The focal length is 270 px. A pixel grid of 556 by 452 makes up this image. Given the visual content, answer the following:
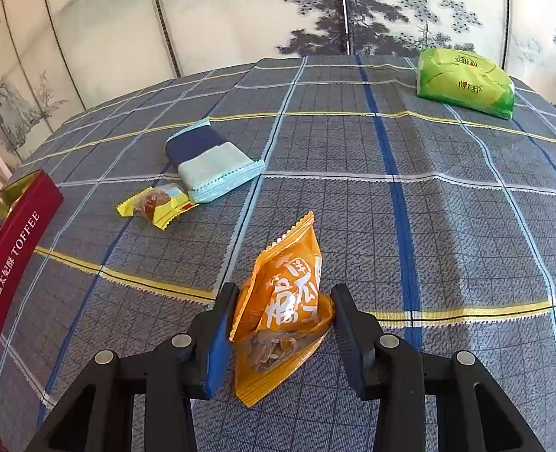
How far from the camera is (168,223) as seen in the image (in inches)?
7.53

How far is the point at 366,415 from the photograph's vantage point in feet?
0.30

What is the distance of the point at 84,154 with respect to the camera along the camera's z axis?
34.2 centimetres

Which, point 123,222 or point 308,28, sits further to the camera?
point 308,28

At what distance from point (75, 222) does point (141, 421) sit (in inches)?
8.42

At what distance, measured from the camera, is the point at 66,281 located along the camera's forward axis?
16.9 centimetres

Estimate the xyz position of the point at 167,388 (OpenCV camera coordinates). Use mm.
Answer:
(-29, 42, 56)

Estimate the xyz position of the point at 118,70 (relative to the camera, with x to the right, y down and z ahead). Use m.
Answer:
(-0.540, -0.518, 0.665)

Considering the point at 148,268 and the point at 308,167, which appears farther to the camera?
the point at 308,167

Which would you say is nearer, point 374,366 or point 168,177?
point 374,366

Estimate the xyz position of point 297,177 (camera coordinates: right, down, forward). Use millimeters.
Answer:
(15, -37, 202)

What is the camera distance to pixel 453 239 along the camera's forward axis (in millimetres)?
138

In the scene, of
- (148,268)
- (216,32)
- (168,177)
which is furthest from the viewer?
(216,32)

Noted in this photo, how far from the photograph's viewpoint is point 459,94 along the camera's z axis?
23.8 centimetres

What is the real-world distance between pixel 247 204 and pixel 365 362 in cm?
14.2

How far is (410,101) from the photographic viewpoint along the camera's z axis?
0.27 meters

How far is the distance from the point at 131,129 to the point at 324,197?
34.4 cm

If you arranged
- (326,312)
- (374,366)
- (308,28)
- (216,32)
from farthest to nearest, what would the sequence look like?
(216,32)
(308,28)
(326,312)
(374,366)

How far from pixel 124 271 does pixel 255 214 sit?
0.10 m

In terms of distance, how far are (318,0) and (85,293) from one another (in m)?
0.70

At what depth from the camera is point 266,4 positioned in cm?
48.6

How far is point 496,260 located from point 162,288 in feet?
0.69

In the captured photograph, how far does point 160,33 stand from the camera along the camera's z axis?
0.57 metres
